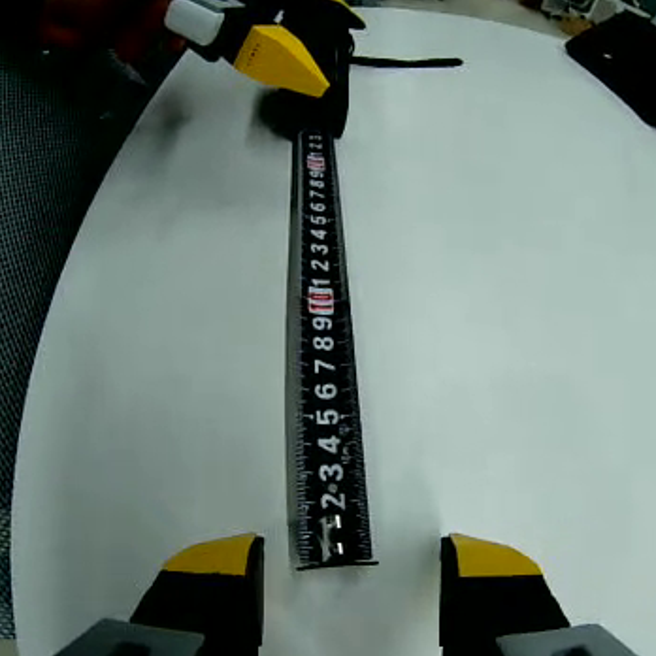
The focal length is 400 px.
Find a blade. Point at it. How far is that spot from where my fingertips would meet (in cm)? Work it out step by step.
Where the fingertips would meet: at (365, 521), depth ≈ 12.5 cm
Blade: at (323, 370), depth ≈ 14.9 cm
Forward = object depth - fingertip depth = 14.9 - 12.5 = 2.4 cm
Right of the fingertips ≈ -1.5 cm
Down from the fingertips ≈ -5.0 cm
Distance = sqrt(forward^2 + right^2 + down^2) = sqrt(2.4^2 + (-1.5)^2 + (-5.0)^2) = 5.7 cm
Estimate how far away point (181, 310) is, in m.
0.169
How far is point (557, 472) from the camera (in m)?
0.143
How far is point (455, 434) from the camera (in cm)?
15.0
